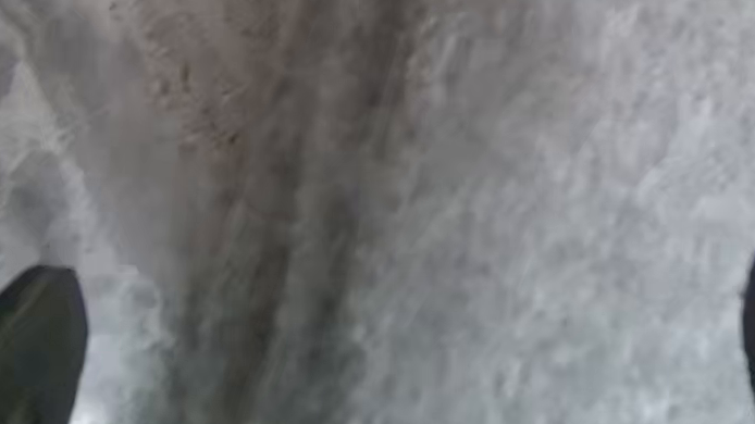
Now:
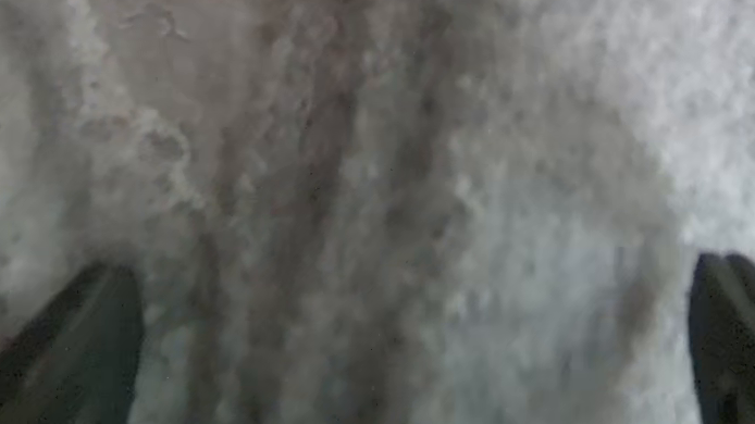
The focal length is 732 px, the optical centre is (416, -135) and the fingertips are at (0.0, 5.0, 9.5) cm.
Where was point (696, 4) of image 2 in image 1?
[558, 170]
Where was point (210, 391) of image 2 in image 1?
out of view
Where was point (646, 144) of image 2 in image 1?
[518, 288]
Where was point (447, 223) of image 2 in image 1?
[348, 363]
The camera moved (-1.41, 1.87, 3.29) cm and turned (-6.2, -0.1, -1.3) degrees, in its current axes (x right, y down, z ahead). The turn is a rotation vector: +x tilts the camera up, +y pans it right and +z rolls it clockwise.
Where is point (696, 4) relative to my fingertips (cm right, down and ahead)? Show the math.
Match in image 1: (558, 170)
Lens distortion: small
Corrected for the turn = (558, 170) rotated by (6.2, 0.1, 1.3) degrees = (548, 84)
Shift in x = 548 - 696 = -148 px
Pixels from centre = 548 - 416 = 132 px
Depth = (focal length × move right - pixels from centre × move ahead) / shift = (732 × (-1.41) - 132 × 3.29) / (-148) = (-1032.12 - 434.28) / (-148) = -1466.4 / (-148) = 9.9 cm
Right of the camera = (x - centre x) × depth / focal length = (696 - 416) × 9.9 / 732 = 3.8 cm
Down from the camera = (y - centre y) × depth / focal length = (4 - (-135)) × 9.9 / 732 = 1.9 cm
Offset = (right, down, depth) - fingertips = (3.8, 1.9, 9.9) - (0.0, 5.0, 9.5) = (3.8, -3.1, 0.4) cm
Would closing now pinch that exact spot? no
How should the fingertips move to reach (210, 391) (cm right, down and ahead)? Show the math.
Match in image 1: out of view, so can't triangulate
Estimated depth ≈ 10.1 cm
Right of the camera ≈ -2.8 cm
Down from the camera ≈ 6.8 cm
Offset = (right, down, depth) - fingertips = (-2.8, 6.8, 10.1) - (0.0, 5.0, 9.5) = (-2.8, 1.8, 0.6) cm
Would closing now pinch that exact spot? no
